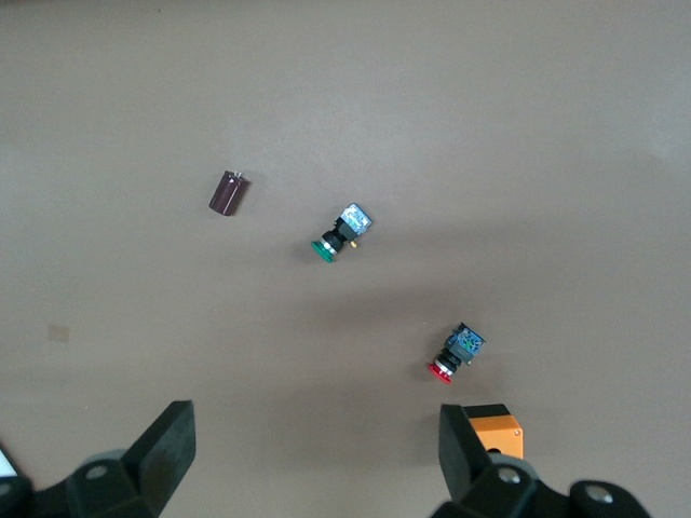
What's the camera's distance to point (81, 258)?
About 56.1 centimeters
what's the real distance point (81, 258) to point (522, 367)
About 62.1 centimeters
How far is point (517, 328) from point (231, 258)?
About 39.9 centimeters
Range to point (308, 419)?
About 59.8 centimeters
